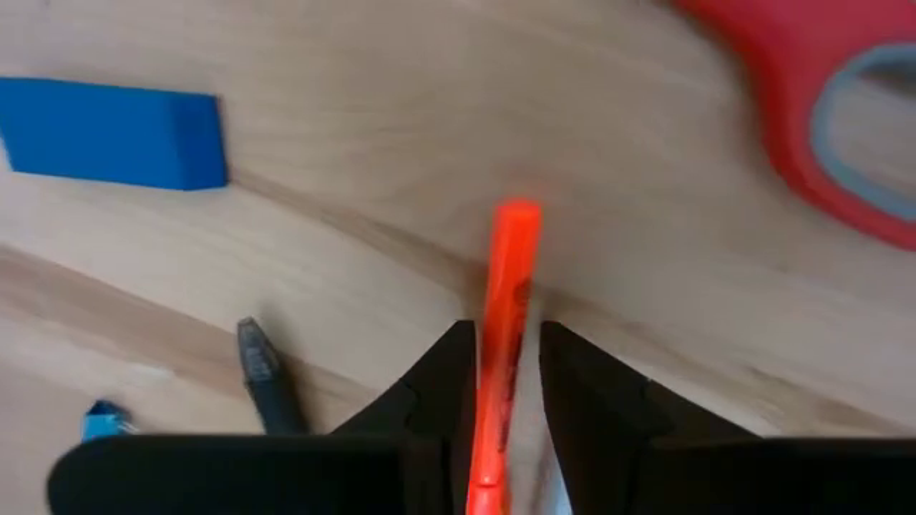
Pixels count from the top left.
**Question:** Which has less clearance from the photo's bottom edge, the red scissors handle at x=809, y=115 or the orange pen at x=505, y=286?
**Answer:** The orange pen

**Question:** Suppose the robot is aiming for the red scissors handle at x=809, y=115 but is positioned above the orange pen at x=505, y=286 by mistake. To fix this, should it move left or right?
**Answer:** Right

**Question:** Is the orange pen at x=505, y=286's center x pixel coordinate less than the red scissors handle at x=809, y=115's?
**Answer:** Yes

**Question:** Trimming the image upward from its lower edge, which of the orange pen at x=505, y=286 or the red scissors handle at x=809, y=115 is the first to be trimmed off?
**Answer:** The orange pen

